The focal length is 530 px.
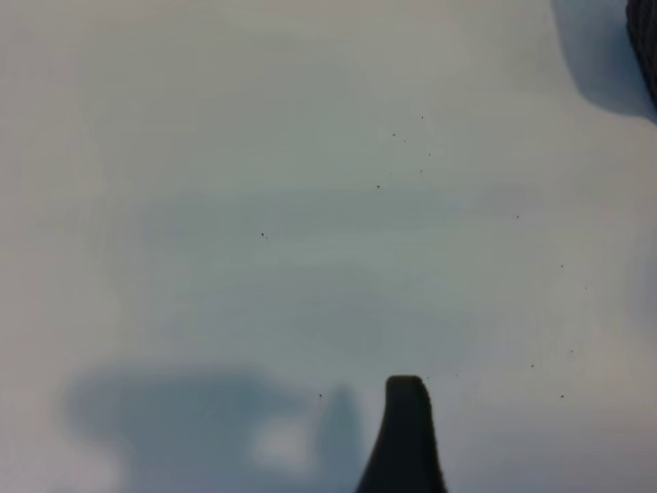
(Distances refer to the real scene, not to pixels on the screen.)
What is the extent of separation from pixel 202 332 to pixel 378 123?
20.7cm

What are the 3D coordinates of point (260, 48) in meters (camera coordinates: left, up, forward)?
(0.063, 0.154, 0.445)

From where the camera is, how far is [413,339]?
0.353 meters

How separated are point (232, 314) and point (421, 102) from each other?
225mm

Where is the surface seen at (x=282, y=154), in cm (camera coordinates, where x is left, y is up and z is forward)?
(4.0, 6.0, 40.5)

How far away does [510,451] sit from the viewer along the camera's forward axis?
0.329 metres

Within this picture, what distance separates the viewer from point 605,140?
1.388ft

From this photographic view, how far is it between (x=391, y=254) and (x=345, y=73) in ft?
0.534

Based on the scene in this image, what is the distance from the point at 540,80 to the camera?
0.444 meters

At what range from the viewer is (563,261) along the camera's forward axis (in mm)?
380

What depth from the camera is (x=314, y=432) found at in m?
0.328

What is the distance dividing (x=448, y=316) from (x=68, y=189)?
0.285 metres

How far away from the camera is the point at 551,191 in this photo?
0.402m

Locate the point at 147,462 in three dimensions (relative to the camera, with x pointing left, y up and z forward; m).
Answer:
(0.112, -0.137, 0.318)

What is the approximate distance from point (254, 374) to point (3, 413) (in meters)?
0.151

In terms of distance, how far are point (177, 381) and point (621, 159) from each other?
366mm

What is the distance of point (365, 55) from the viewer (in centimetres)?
44.7

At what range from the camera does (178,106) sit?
1.372ft
